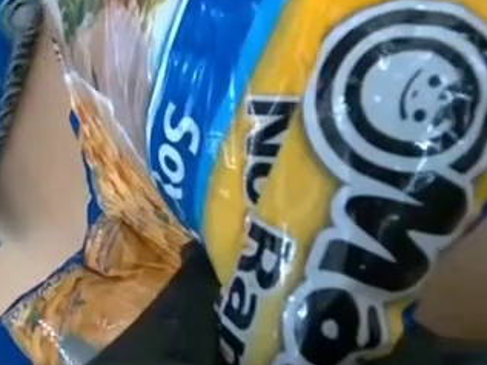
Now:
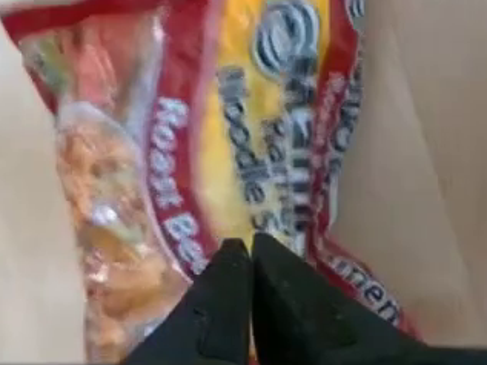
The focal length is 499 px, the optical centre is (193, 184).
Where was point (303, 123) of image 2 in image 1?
out of view
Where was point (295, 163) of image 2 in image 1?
out of view
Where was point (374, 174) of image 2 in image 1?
out of view
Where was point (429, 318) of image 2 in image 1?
out of view
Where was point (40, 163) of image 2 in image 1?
out of view
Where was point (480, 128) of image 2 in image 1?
out of view
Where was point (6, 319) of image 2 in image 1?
hidden
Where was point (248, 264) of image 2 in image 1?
on the gripper
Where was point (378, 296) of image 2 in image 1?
out of view
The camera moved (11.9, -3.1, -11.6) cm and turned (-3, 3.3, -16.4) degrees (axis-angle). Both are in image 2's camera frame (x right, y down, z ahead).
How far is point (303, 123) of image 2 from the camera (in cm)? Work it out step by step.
In image 1: out of view, so can't triangulate
Estimated depth ≈ 13.5 cm
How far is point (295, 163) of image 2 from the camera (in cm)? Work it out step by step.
In image 1: out of view, so can't triangulate
Estimated depth ≈ 13.5 cm
